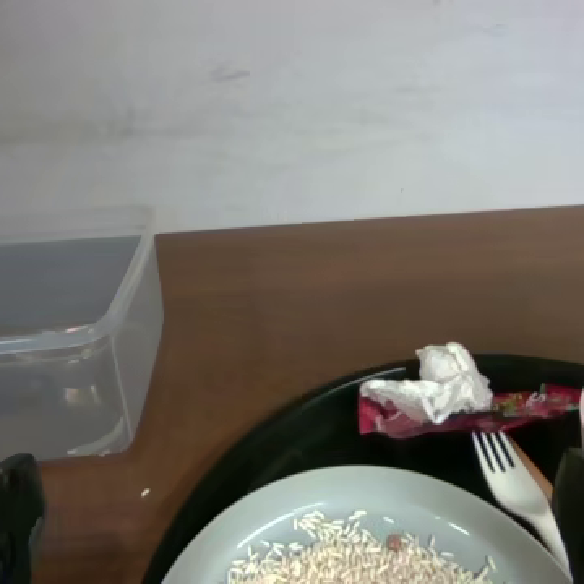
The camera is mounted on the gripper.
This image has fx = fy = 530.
If the crumpled white tissue near (442, 382) were stacked directly on top of the red snack wrapper near (532, 404), which way would the crumpled white tissue near (442, 382) have to shift sideways in the image: left or right?
[A] left
[B] right
[B]
Gripper's trailing side when heading for the red snack wrapper near (532, 404), camera view: right or left?
[A] right
[B] left
[B]
